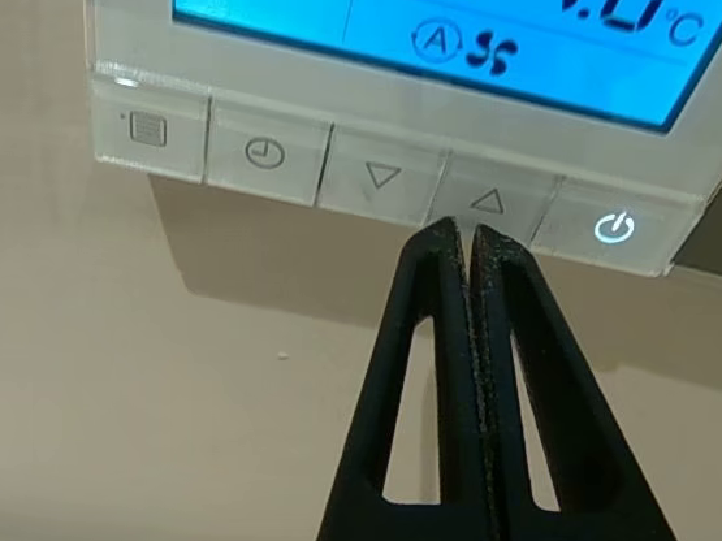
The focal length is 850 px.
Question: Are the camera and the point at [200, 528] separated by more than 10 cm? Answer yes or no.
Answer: yes

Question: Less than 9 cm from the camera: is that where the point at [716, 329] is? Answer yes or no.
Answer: no

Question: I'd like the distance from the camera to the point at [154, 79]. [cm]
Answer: 11.1 cm

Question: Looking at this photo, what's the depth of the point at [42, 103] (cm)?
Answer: 13.8 cm

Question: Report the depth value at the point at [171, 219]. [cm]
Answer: 15.4 cm

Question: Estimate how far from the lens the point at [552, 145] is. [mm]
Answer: 114 mm

